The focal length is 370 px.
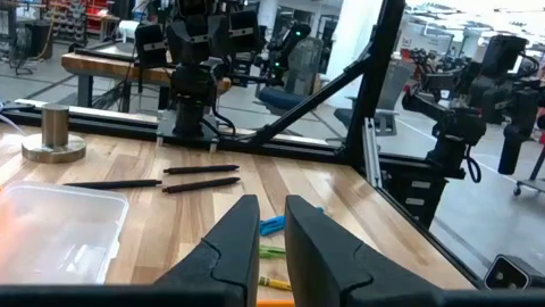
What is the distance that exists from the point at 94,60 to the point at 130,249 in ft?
4.861

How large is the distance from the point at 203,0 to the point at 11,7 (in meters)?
5.264

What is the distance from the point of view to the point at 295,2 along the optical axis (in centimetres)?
478.1

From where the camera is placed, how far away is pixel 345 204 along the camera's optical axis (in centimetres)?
62.5

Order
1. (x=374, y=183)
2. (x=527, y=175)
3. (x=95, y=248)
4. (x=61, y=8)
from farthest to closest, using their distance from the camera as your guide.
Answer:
(x=61, y=8) → (x=527, y=175) → (x=374, y=183) → (x=95, y=248)

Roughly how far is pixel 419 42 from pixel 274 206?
505.0 centimetres

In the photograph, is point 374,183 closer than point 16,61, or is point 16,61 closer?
point 374,183

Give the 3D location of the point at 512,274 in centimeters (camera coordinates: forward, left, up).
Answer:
(42.6, -26.4, -13.3)

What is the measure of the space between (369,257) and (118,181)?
53.2cm

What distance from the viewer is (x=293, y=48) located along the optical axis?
5.934ft

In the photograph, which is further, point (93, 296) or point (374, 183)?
point (374, 183)

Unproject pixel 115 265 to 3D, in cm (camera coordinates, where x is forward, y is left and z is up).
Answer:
(36.5, 16.2, -11.5)

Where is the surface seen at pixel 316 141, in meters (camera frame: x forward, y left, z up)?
(0.889, -0.102, 0.029)

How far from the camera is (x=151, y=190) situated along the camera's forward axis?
21.01 inches

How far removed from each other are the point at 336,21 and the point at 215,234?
5.119 m

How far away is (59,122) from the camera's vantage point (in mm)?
561

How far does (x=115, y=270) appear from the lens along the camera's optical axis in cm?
35.7

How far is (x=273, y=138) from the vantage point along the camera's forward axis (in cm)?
82.5

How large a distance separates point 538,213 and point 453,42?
2.405 meters

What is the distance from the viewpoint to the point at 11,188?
381 millimetres

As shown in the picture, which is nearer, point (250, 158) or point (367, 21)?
point (250, 158)

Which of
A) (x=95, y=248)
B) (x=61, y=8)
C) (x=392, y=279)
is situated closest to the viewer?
(x=392, y=279)

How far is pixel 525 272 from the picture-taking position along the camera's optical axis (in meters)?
0.415
